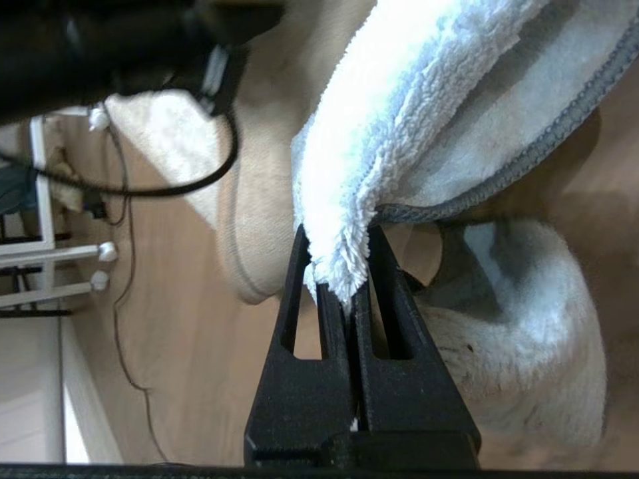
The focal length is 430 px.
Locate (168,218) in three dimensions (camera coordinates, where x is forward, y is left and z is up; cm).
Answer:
(83.1, 29.9, 4.1)

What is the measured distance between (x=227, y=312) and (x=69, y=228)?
110.6cm

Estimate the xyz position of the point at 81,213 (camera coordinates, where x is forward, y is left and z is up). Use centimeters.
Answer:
(134.1, 76.5, 8.4)

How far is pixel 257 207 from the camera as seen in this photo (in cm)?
37.9

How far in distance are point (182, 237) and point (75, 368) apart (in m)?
1.222

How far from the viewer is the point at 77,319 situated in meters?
1.543

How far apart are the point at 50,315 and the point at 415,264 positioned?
1706 mm

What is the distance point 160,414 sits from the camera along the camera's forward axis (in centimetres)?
96.9

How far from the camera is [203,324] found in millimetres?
755

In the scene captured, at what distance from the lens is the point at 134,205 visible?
0.979m

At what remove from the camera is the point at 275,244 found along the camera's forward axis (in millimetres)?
385

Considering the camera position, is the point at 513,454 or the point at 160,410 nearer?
the point at 513,454

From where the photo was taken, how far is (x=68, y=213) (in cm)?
146.4

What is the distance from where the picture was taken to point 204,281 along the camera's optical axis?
0.739 m

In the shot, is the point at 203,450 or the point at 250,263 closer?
the point at 250,263

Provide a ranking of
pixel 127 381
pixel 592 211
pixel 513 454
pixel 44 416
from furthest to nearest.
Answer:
pixel 44 416, pixel 127 381, pixel 513 454, pixel 592 211

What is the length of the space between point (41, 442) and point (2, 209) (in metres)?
1.188

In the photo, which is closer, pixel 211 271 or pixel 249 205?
pixel 249 205

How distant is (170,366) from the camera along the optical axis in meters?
0.896

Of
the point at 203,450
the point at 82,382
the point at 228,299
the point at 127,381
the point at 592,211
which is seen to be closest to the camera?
the point at 592,211

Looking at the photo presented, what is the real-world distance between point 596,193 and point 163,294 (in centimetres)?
80.3

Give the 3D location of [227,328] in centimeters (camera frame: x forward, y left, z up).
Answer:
(68.8, 14.9, -14.4)

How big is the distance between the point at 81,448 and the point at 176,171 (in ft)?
5.152
